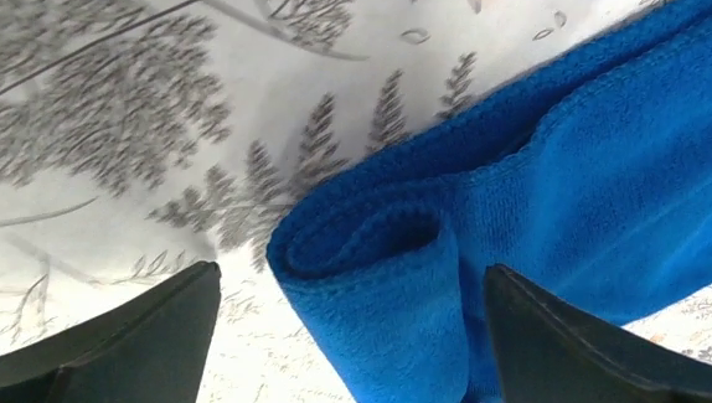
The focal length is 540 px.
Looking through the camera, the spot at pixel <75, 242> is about 13.3 cm away.
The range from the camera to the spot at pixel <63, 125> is 11.2 cm.
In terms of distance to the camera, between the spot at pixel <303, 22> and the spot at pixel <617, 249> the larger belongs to the spot at pixel <617, 249>.
